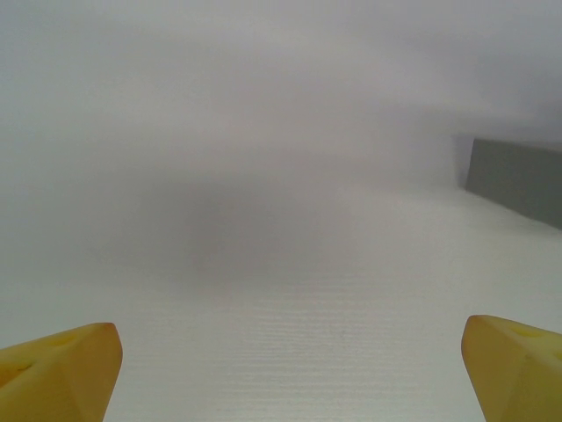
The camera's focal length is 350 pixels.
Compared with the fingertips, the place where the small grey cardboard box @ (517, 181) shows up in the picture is higher.
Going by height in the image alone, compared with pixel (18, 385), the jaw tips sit higher.
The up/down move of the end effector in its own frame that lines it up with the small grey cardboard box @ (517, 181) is 1.3 inches down.
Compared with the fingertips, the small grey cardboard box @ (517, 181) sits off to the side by 7.7 inches right.
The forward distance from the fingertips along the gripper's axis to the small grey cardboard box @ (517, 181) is 8.0 inches.
